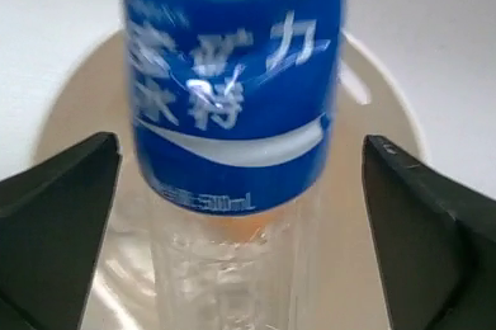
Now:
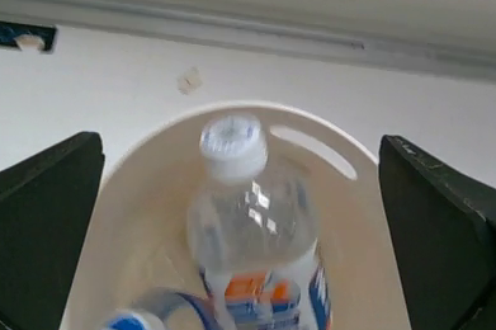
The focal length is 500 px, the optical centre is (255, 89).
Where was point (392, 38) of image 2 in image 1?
out of view
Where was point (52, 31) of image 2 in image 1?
out of view
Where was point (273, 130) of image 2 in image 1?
out of view
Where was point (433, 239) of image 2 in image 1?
on the gripper
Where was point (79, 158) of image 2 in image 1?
on the gripper
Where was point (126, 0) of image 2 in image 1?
out of view
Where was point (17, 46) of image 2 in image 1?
out of view
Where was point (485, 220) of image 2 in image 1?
on the gripper
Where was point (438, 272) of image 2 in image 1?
on the gripper
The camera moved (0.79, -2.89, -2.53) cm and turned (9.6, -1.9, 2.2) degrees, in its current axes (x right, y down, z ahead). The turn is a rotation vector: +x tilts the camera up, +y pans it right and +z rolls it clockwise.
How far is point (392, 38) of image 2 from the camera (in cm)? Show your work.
Same point in image 1: out of view, so can't triangulate
Depth by eye ≈ 61.9 cm
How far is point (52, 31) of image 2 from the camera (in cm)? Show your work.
Same point in image 1: out of view, so can't triangulate
Depth by eye ≈ 55.8 cm
